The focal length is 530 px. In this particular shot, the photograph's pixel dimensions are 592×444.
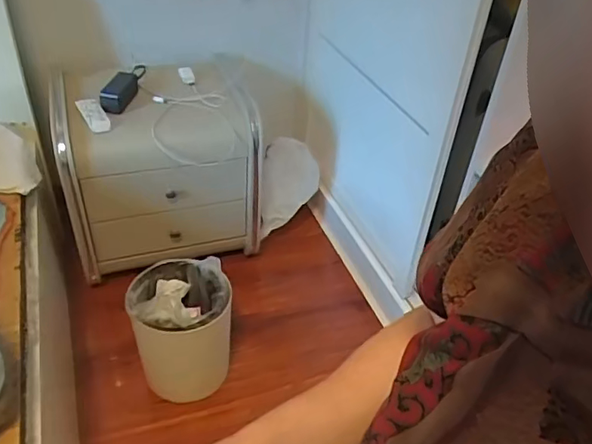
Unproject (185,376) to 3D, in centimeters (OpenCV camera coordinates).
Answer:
(-25.3, 35.3, 121.9)

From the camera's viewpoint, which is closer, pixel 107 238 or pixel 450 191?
pixel 450 191

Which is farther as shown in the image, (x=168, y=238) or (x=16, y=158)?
(x=168, y=238)

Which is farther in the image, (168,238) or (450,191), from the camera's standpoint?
(168,238)

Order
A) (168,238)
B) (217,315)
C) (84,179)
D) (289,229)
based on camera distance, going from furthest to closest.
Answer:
(289,229) > (168,238) > (84,179) > (217,315)

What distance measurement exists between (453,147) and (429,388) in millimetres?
914

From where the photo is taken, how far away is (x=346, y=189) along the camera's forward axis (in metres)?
1.836

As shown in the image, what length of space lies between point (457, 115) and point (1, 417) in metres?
0.933

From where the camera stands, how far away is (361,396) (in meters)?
0.430

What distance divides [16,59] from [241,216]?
0.703m

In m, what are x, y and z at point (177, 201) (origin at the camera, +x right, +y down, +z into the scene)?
(-0.314, -0.053, 1.410)

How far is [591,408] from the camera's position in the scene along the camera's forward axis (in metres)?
0.205

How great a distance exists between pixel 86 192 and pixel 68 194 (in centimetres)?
4.2

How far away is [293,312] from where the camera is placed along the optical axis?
1405 mm

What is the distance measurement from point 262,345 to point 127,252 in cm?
46.0

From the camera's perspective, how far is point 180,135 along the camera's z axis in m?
1.315

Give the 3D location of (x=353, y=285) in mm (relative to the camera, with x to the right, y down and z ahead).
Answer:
(165, 182, 1541)

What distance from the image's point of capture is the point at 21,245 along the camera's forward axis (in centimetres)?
102.0

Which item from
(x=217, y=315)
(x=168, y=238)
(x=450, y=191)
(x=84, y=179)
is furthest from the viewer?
(x=168, y=238)

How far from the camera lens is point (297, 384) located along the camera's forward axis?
4.140 feet

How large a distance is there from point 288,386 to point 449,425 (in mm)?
1026

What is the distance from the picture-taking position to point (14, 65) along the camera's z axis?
1387 mm

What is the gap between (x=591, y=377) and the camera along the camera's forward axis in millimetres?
206
